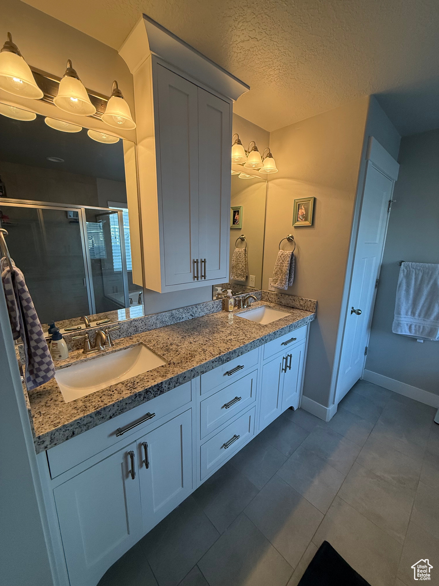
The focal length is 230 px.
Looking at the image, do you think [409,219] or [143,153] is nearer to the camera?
[143,153]

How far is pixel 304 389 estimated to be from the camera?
6.89ft

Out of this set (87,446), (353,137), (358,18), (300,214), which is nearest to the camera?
(87,446)

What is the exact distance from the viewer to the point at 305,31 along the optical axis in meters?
1.06

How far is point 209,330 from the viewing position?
1512 mm

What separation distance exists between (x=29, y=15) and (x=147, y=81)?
484 mm

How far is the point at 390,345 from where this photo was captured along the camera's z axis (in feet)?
7.79

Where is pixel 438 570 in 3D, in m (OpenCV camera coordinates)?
(1.04, 1.31, 1.08)

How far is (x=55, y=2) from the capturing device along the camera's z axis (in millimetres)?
918

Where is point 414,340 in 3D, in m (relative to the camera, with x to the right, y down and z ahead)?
(1.90, 0.46, 2.22)

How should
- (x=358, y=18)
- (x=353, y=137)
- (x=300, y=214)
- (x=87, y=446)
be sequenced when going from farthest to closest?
(x=300, y=214)
(x=353, y=137)
(x=358, y=18)
(x=87, y=446)

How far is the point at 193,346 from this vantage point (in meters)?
1.27

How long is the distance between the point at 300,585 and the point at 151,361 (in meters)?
1.19

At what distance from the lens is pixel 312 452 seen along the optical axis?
1.67 m

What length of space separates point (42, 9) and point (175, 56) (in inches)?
21.6

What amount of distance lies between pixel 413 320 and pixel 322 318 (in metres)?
0.99

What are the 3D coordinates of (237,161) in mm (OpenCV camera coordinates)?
(142, -1030, 1794)

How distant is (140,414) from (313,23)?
6.10 ft

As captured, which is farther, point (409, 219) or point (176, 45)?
point (409, 219)

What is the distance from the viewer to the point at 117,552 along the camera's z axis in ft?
3.21

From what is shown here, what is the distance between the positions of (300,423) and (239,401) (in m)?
0.89

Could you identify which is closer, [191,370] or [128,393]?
[128,393]

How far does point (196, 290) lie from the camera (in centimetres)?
174
